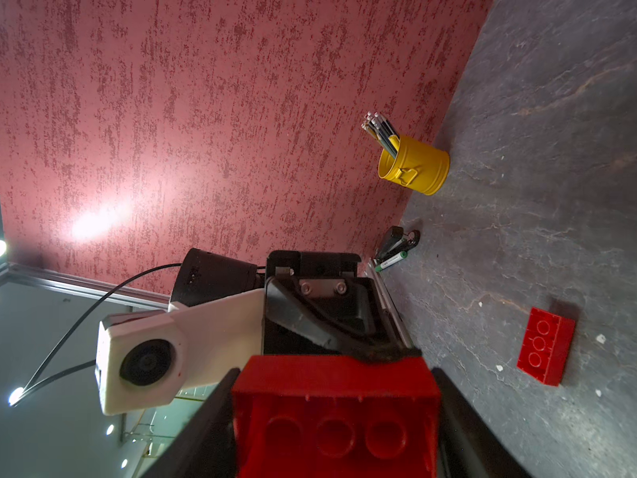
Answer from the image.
<question>Depth of the wall seen at x=96, y=224 minus depth of the spot at x=546, y=95 (centimeters)? Round it. Answer in a sentence.</question>
<answer>Along the depth axis, the wall seen at x=96, y=224 lies beyond the spot at x=546, y=95 by 39 centimetres.</answer>
<question>Can you tell me which is farther away, the spot at x=488, y=343 or the spot at x=222, y=106? Answer in a sentence.</question>
<answer>When the spot at x=488, y=343 and the spot at x=222, y=106 are compared by camera distance, the farther is the spot at x=222, y=106.</answer>
<question>Is the spot at x=178, y=452 nearer to the point the photo was taken from than the spot at x=296, y=157?</question>
<answer>yes</answer>
<question>hey which is further back, the spot at x=240, y=298 or the spot at x=485, y=454
Answer in a sentence.</question>
<answer>In this photo, of the spot at x=240, y=298 and the spot at x=485, y=454, the more distant one is the spot at x=240, y=298.</answer>
<question>What is the direct line distance between the spot at x=485, y=454 and the wall seen at x=96, y=224 (centimeters)? Round it. Answer in a sentence.</question>
<answer>The wall seen at x=96, y=224 lies at a distance from the spot at x=485, y=454 of about 91 centimetres.</answer>
<question>The spot at x=222, y=106 is how far from the spot at x=178, y=452 (centimeters)? Round it. Reply in plain English.</question>
<answer>Straight-line distance, the spot at x=178, y=452 to the spot at x=222, y=106: 67 centimetres.</answer>
